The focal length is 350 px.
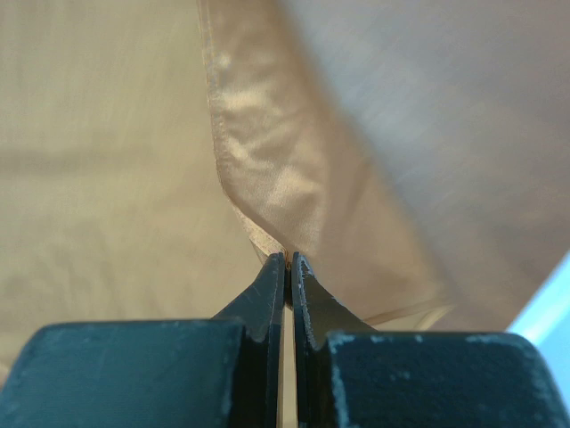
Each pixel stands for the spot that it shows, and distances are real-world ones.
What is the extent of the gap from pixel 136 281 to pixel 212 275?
72 mm

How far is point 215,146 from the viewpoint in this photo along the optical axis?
0.890 ft

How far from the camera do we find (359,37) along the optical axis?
9.65 inches

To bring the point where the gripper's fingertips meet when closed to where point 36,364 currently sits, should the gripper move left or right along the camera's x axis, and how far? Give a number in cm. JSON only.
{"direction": "left", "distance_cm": 2.2}

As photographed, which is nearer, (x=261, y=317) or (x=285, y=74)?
(x=261, y=317)

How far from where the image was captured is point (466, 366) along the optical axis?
0.103 ft

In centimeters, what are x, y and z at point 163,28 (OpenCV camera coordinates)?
(-9.7, -14.4, 26.1)

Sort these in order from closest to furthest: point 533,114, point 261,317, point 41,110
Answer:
1. point 261,317
2. point 533,114
3. point 41,110

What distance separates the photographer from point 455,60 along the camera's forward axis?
0.240 m

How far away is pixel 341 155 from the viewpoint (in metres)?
0.262

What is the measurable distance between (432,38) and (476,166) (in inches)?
3.72

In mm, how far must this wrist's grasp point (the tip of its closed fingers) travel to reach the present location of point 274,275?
35

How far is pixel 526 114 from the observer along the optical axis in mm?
241

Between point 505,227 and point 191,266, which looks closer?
point 505,227

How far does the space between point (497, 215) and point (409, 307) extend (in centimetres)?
9.6

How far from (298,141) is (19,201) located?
0.257 m

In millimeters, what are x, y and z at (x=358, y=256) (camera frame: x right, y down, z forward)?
(51, 28, 271)

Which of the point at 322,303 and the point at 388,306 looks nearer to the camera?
the point at 322,303

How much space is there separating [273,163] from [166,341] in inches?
9.19

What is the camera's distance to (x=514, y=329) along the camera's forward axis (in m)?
0.275

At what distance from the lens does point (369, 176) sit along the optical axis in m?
0.265

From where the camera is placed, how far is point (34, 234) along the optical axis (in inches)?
12.38

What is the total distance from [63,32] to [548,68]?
0.357 metres

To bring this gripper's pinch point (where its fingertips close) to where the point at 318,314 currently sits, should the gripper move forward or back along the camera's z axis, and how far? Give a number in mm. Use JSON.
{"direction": "back", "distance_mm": 66}

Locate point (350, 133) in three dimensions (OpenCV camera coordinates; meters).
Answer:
(0.043, -0.064, 0.260)

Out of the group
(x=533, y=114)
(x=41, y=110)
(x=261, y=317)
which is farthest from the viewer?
(x=41, y=110)

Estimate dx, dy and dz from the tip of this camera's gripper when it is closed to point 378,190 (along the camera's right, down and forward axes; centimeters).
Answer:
(6.7, -4.0, 11.7)
